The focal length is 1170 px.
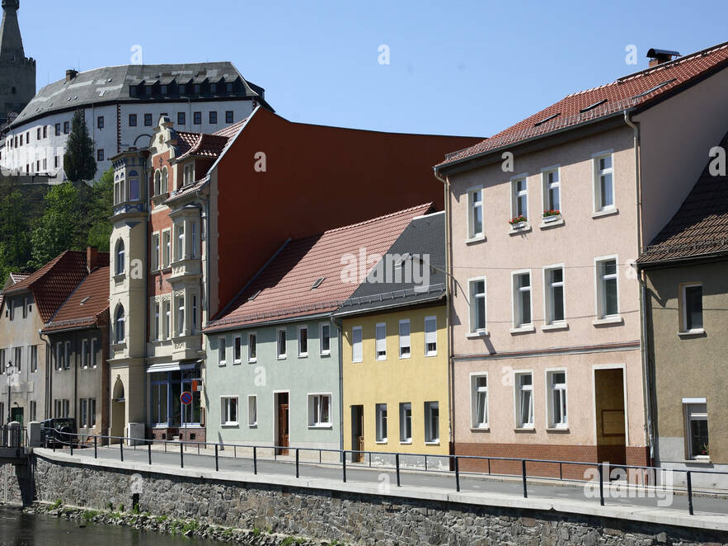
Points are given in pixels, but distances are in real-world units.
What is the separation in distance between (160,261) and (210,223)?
5.06 meters

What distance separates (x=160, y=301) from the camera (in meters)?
51.8

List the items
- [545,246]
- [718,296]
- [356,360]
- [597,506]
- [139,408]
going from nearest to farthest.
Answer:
1. [597,506]
2. [718,296]
3. [545,246]
4. [356,360]
5. [139,408]

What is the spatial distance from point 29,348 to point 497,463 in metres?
41.2

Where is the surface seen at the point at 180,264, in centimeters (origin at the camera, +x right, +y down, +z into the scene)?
(-774, -36, 4949)

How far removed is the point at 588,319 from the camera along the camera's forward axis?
29.3 m

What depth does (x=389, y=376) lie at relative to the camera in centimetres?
3691

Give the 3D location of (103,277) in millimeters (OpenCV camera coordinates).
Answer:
(-14088, 251, 63349)

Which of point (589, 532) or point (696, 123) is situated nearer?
point (589, 532)

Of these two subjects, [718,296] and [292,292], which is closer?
[718,296]

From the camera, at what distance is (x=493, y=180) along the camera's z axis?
33066 millimetres

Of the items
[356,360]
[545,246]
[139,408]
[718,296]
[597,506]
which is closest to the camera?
[597,506]

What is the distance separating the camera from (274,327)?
142 feet

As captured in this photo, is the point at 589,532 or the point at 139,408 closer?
the point at 589,532

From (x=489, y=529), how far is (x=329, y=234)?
950 inches

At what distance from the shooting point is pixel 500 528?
23.0 m

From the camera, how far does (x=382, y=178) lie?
51456 millimetres

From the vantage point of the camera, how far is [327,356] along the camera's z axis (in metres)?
40.1

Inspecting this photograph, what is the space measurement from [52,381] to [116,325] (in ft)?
31.2

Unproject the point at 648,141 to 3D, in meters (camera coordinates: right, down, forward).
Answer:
(6.90, -3.19, 28.29)

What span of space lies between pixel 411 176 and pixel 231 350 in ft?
39.0

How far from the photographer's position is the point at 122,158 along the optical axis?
178ft

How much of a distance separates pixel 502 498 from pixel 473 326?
1085 centimetres
